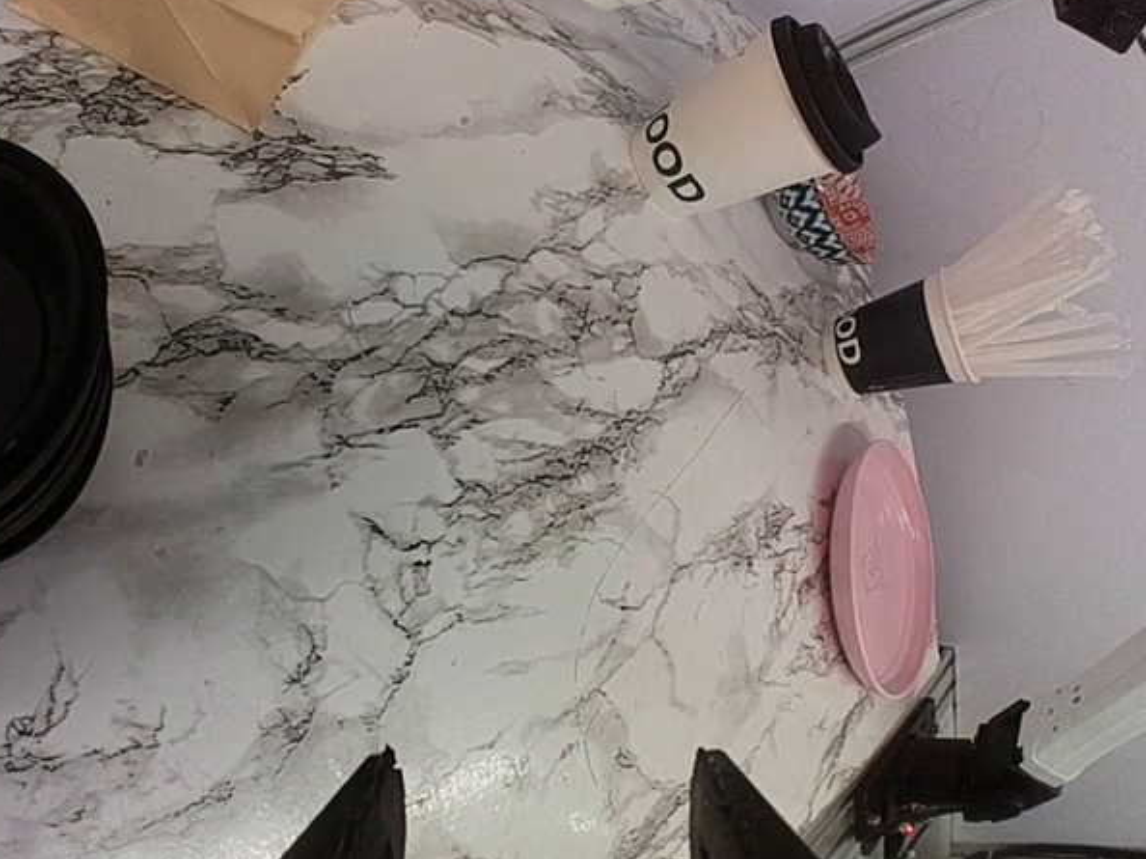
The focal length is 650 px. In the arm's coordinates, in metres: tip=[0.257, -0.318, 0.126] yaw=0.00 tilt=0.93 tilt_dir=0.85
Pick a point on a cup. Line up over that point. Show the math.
Cup: pixel (780, 116)
Spot straight below the gripper: (291, 689)
Offset right in the picture ≈ 0.171 m
Offset up in the picture ≈ 0.243 m
Picture right, in the arm's axes = (cos(yaw), sin(yaw)) = (cos(0.00), sin(0.00)) = (1.000, 0.000)
Picture up, in the arm's axes = (-sin(yaw), cos(yaw)) = (0.000, 1.000)
Move = offset right * picture right + offset up * picture up = 0.171 * (1.000, 0.000) + 0.243 * (0.000, 1.000) = (0.171, 0.243) m
Target = tip + move = (0.257, -0.318) + (0.171, 0.243) = (0.428, -0.075) m
Distance to move = sqrt(0.171^2 + 0.243^2) = 0.297 m
Lined up already (within 0.02 m)? 0.297 >= 0.02, so no
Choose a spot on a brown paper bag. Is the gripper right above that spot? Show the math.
Brown paper bag: pixel (222, 37)
Spot straight below the gripper: (291, 689)
Offset right in the picture ≈ -0.058 m
Offset up in the picture ≈ 0.188 m
Picture right, in the arm's axes = (cos(yaw), sin(yaw)) = (cos(0.00), sin(0.00)) = (1.000, 0.000)
Picture up, in the arm's axes = (-sin(yaw), cos(yaw)) = (0.000, 1.000)
Move = offset right * picture right + offset up * picture up = -0.058 * (1.000, 0.000) + 0.188 * (0.000, 1.000) = (-0.058, 0.188) m
Target = tip + move = (0.257, -0.318) + (-0.058, 0.188) = (0.199, -0.130) m
Distance to move = sqrt((-0.058)^2 + 0.188^2) = 0.197 m
Lined up (within 0.02 m)? 0.197 >= 0.02, so no
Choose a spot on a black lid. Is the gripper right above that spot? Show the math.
Black lid: pixel (818, 76)
Spot straight below the gripper: (291, 689)
Offset right in the picture ≈ 0.173 m
Offset up in the picture ≈ 0.258 m
Picture right, in the arm's axes = (cos(yaw), sin(yaw)) = (cos(0.00), sin(0.00)) = (1.000, 0.000)
Picture up, in the arm's axes = (-sin(yaw), cos(yaw)) = (0.000, 1.000)
Move = offset right * picture right + offset up * picture up = 0.173 * (1.000, 0.000) + 0.258 * (0.000, 1.000) = (0.173, 0.258) m
Target = tip + move = (0.257, -0.318) + (0.173, 0.258) = (0.430, -0.060) m
Distance to move = sqrt(0.173^2 + 0.258^2) = 0.311 m
Lined up (within 0.02 m)? 0.311 >= 0.02, so no
